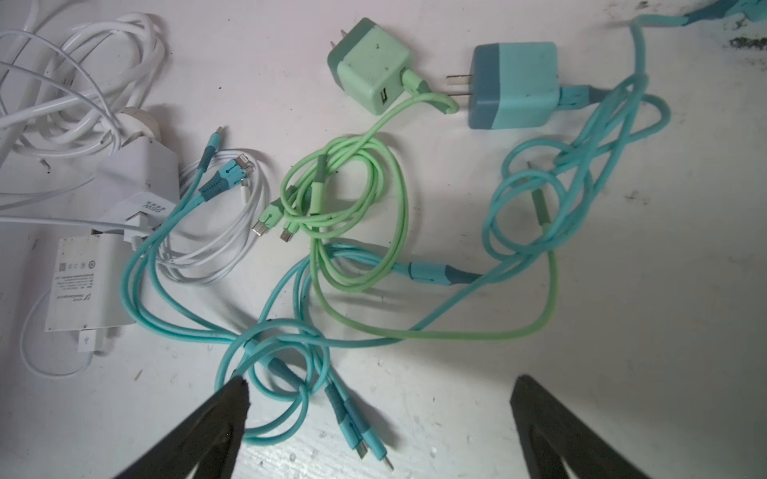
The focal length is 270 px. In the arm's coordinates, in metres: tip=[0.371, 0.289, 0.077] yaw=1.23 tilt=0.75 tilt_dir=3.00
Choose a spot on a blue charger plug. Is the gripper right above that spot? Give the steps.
Blue charger plug: pixel (514, 83)
Spot straight below the gripper: (400, 358)
Gap right in the picture ≈ 0.071 m
Gap up in the picture ≈ 0.140 m
Picture right, in the arm's axes = (cos(yaw), sin(yaw)) = (cos(1.23), sin(1.23)) = (0.334, 0.942)
Picture up, in the arm's axes = (-sin(yaw), cos(yaw)) = (-0.942, 0.334)
Move = gap right × picture right + gap up × picture up = 0.071 × (0.334, 0.942) + 0.140 × (-0.942, 0.334) = (-0.108, 0.114) m
New position = tip + move = (0.371, 0.289) + (-0.108, 0.114) = (0.263, 0.403) m
Distance to move = √((-0.108)² + 0.114²) = 0.157 m
Lined up (within 0.02 m)? 0.157 ≥ 0.02, so no
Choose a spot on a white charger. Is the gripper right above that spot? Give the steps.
White charger: pixel (91, 282)
Spot straight below the gripper: (400, 358)
Gap right in the picture ≈ -0.222 m
Gap up in the picture ≈ 0.045 m
Picture right, in the arm's axes = (cos(yaw), sin(yaw)) = (cos(1.23), sin(1.23)) = (0.334, 0.942)
Picture up, in the arm's axes = (-sin(yaw), cos(yaw)) = (-0.942, 0.334)
Move = gap right × picture right + gap up × picture up = -0.222 × (0.334, 0.942) + 0.045 × (-0.942, 0.334) = (-0.117, -0.194) m
New position = tip + move = (0.371, 0.289) + (-0.117, -0.194) = (0.254, 0.095) m
Distance to move = √((-0.117)² + (-0.194)²) = 0.227 m
Lined up (within 0.02 m)? 0.227 ≥ 0.02, so no
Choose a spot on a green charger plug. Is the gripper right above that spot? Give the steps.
Green charger plug: pixel (374, 66)
Spot straight below the gripper: (400, 358)
Gap right in the picture ≈ -0.010 m
Gap up in the picture ≈ 0.166 m
Picture right, in the arm's axes = (cos(yaw), sin(yaw)) = (cos(1.23), sin(1.23)) = (0.334, 0.942)
Picture up, in the arm's axes = (-sin(yaw), cos(yaw)) = (-0.942, 0.334)
Move = gap right × picture right + gap up × picture up = -0.010 × (0.334, 0.942) + 0.166 × (-0.942, 0.334) = (-0.160, 0.046) m
New position = tip + move = (0.371, 0.289) + (-0.160, 0.046) = (0.211, 0.335) m
Distance to move = √((-0.160)² + 0.046²) = 0.166 m
Lined up (within 0.02 m)? 0.166 ≥ 0.02, so no
